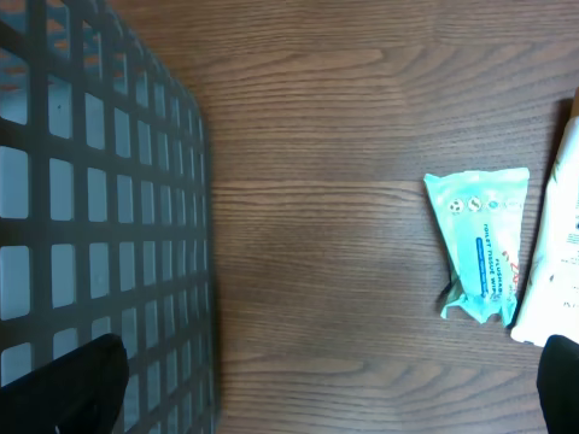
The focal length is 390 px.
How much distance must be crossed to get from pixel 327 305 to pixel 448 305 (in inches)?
4.19

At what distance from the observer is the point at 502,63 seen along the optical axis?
1.072 feet

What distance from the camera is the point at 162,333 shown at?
0.838 feet

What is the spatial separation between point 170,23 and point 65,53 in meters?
0.261

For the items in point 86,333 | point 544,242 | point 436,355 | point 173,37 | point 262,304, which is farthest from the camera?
point 173,37

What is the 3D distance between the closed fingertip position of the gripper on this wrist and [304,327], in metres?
0.276

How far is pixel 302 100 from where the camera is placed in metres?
0.371

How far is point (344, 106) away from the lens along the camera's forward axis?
1.182 ft

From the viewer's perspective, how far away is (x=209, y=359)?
34.3cm

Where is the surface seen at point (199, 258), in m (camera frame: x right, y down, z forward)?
(-0.074, 0.035, 0.335)

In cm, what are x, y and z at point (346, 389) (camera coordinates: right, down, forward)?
(5.2, 15.7, 35.1)

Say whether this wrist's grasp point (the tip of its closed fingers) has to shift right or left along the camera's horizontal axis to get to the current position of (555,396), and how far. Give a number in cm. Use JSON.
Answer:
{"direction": "right", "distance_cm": 5.1}

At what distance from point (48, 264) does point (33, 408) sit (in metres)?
0.110

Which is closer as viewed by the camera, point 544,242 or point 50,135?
point 50,135

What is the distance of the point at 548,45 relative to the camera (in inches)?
12.50

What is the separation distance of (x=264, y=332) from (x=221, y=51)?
276mm

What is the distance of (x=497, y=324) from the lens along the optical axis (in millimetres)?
320

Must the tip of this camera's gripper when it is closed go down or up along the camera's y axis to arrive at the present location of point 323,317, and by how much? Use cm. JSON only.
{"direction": "down", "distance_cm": 5.8}

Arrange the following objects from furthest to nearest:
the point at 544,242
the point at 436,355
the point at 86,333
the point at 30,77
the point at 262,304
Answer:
the point at 262,304, the point at 436,355, the point at 544,242, the point at 86,333, the point at 30,77

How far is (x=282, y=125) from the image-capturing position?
0.374 metres

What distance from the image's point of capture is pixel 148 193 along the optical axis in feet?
0.822

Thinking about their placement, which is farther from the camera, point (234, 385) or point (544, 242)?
point (234, 385)

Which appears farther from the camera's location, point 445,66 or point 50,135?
point 445,66

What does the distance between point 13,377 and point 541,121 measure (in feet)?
1.255

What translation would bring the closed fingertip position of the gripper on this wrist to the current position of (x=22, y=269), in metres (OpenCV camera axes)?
(-0.105, -0.015, 0.056)

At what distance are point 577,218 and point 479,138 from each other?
10.2 cm

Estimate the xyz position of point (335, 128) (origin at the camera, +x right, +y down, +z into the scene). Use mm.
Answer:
(44, -82, 361)
